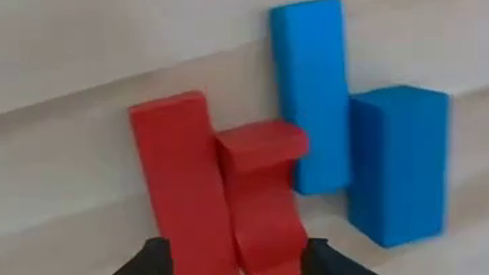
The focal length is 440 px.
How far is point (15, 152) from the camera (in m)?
0.170
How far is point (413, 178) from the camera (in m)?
0.176
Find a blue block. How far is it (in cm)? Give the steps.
Location: (305, 21)
Edges: (305, 1), (319, 194)
Size in pixels = sqrt((319 - 305)^2 + (194 - 1)^2) = 194 px
Real size ≈ 7.6 cm
Distance from the camera = focal length * real size / size in pixels = 440 * 7.6 / 194 = 17.2 cm
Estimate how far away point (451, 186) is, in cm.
21.8
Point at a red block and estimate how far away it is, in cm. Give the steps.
Location: (174, 134)
Edges: (153, 210), (223, 192)
Size in pixels = sqrt((223 - 153)^2 + (210 - 192)^2) = 72 px
Real size ≈ 2.9 cm
Distance from the camera = focal length * real size / size in pixels = 440 * 2.9 / 72 = 17.7 cm
